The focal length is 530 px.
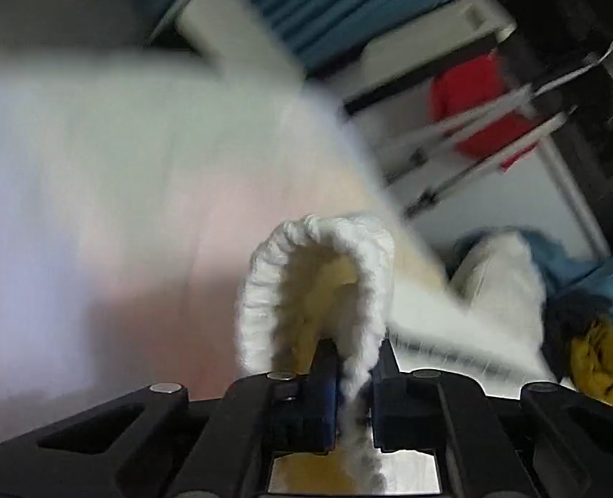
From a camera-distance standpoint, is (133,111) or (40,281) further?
(133,111)

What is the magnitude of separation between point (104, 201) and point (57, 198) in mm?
37

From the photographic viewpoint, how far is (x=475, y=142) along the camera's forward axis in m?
1.527

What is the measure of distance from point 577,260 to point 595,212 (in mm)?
224

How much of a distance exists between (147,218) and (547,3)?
71.12 inches

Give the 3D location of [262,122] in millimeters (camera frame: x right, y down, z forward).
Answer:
(-46, -127, 524)

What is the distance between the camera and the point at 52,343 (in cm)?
23.8

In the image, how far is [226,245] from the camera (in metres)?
0.397

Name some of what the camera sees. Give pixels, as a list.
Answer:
- waistband [313,291]

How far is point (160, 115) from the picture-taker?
1.336 feet

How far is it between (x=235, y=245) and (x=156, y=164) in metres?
0.086

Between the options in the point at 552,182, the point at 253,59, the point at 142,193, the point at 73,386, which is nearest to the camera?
the point at 73,386

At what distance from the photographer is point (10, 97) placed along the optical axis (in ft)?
0.932

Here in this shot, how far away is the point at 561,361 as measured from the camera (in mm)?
1345

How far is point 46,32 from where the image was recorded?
132.2 centimetres

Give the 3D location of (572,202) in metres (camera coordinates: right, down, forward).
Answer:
(0.894, -0.152, 1.630)

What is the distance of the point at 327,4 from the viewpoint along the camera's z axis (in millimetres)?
1706
